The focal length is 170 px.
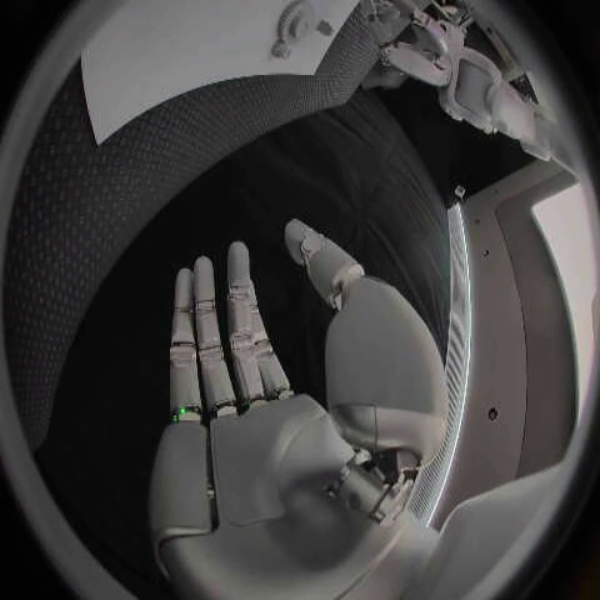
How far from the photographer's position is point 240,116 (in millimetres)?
200

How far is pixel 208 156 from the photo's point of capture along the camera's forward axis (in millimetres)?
211

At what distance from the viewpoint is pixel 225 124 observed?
0.188m

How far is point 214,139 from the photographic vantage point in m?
0.193

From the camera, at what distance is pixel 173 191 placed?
0.194m
